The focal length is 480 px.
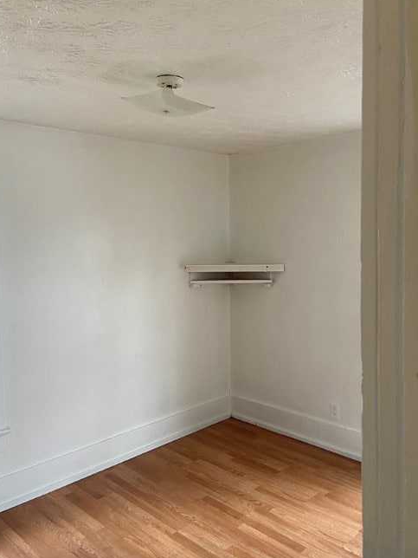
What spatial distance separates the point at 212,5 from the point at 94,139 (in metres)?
1.99

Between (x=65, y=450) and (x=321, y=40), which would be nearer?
(x=321, y=40)

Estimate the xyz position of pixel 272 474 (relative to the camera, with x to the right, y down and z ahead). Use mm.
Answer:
(433, 1339, 3288)

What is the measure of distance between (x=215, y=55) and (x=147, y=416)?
2689mm

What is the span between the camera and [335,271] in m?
3.52

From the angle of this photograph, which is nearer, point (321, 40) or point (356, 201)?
point (321, 40)

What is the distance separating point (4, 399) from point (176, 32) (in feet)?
7.48

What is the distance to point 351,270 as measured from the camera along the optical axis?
342 centimetres

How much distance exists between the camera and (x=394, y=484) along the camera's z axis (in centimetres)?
59

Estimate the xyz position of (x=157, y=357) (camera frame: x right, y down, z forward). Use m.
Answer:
(-0.39, 0.61, 3.72)

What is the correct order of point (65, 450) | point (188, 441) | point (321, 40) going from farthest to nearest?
point (188, 441)
point (65, 450)
point (321, 40)

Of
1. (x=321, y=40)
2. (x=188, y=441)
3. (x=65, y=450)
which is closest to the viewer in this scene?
(x=321, y=40)

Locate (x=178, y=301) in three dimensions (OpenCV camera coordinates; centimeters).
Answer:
(-24, 18, 384)

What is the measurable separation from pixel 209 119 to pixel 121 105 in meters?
0.56

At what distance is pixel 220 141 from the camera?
3532 millimetres

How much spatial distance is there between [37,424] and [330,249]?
7.64 ft

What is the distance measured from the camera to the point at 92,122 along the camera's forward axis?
290 centimetres

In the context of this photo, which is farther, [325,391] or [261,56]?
[325,391]

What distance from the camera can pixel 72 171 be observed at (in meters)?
3.12

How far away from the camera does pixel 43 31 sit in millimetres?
1578

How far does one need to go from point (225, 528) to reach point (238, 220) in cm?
238

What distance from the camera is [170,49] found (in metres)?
1.74

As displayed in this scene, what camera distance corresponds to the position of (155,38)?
163 centimetres
